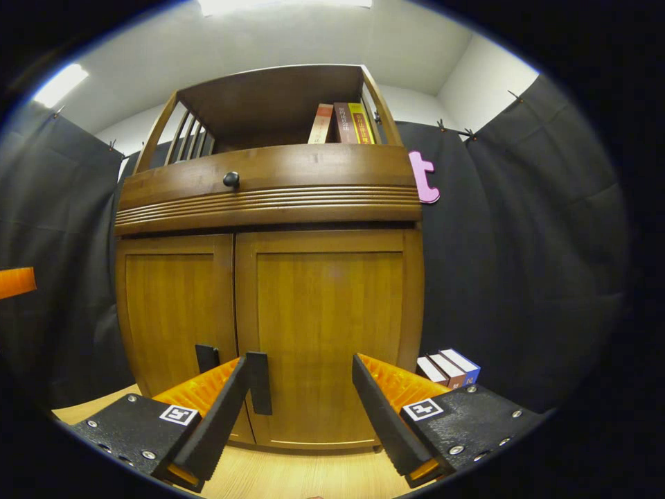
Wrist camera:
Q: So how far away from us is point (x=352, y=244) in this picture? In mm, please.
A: 310
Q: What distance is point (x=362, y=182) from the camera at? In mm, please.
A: 319
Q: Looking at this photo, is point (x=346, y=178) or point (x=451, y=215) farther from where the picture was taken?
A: point (x=451, y=215)
